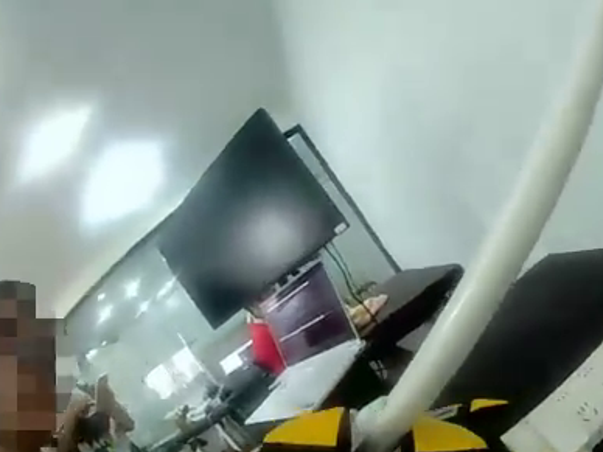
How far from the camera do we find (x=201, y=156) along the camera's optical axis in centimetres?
271.0

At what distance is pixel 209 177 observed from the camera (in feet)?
2.956

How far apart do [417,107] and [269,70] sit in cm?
155.5

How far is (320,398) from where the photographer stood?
617mm

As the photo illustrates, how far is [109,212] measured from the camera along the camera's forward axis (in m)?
2.490

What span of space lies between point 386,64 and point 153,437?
3.968 metres

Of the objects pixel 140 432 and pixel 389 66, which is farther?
pixel 140 432

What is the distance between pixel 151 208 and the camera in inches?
112.70

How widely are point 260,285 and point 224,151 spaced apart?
0.377 m

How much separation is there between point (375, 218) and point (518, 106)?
1.976 m

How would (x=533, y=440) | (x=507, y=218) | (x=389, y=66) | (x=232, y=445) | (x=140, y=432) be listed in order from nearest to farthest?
(x=507, y=218) → (x=533, y=440) → (x=389, y=66) → (x=232, y=445) → (x=140, y=432)

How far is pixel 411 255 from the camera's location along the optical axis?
2.193 m

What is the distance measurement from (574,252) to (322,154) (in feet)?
8.075

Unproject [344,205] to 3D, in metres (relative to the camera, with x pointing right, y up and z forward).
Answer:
(0.378, 0.182, 2.926)

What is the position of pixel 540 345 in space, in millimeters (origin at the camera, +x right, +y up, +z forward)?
(390, -195, 414)

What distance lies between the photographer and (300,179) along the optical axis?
0.770 m

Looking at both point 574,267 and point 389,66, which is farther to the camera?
point 389,66

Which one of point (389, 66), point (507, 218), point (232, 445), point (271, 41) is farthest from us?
point (232, 445)

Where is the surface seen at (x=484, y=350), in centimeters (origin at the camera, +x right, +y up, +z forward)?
(35.4, -24.4, 54.2)

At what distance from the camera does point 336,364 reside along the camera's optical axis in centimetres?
73.9

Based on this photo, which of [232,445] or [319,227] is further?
[232,445]

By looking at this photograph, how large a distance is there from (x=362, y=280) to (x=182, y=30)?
2.407m

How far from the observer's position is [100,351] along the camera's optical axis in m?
3.137
